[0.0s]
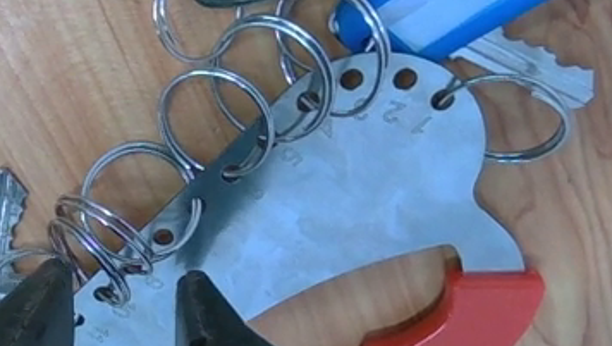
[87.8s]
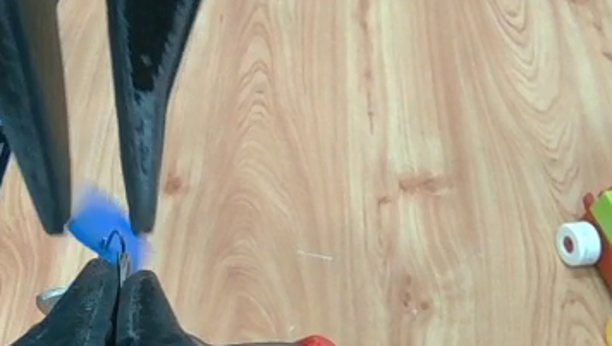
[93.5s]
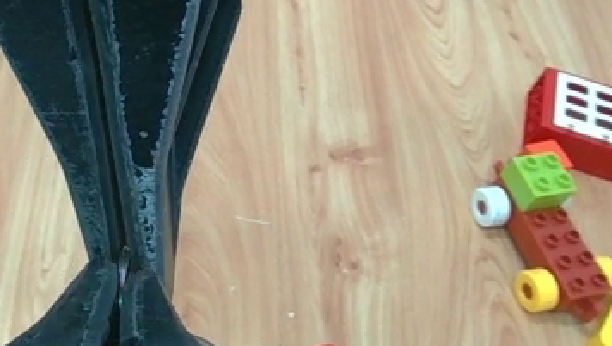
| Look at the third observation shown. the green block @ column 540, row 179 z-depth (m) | 0.521 |
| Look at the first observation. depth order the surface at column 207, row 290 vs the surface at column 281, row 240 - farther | surface at column 281, row 240 |
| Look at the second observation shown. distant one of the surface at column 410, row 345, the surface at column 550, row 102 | surface at column 550, row 102 |
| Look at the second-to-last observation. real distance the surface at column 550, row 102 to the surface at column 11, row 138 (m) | 0.523 |
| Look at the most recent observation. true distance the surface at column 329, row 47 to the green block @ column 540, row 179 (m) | 0.195 |
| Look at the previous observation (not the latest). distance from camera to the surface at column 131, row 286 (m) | 0.126 |
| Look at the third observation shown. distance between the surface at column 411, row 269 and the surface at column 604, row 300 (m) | 0.117 |
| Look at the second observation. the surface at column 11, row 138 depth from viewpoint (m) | 0.129 |
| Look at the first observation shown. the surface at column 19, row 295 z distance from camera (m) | 0.119 |
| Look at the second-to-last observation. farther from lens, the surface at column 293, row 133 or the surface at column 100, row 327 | surface at column 293, row 133 |
